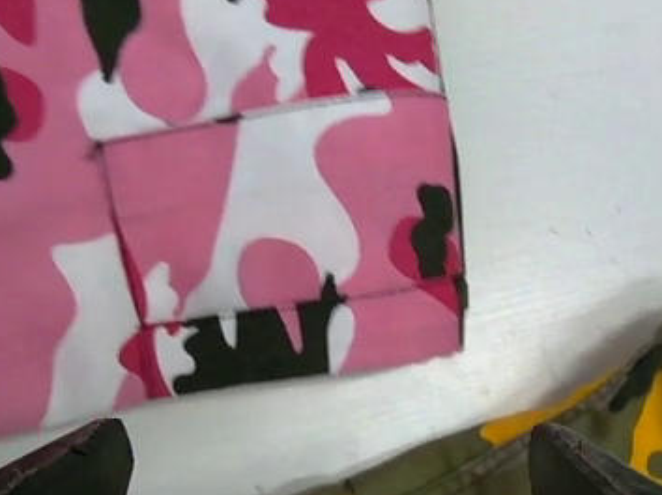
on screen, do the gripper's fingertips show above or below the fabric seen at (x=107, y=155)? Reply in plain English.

The gripper's fingertips appear below the fabric seen at (x=107, y=155) in the photo.

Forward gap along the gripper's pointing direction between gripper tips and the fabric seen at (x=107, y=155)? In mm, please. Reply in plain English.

Approx. 146 mm.

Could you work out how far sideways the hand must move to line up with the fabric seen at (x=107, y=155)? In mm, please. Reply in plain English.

86 mm left, more or less.

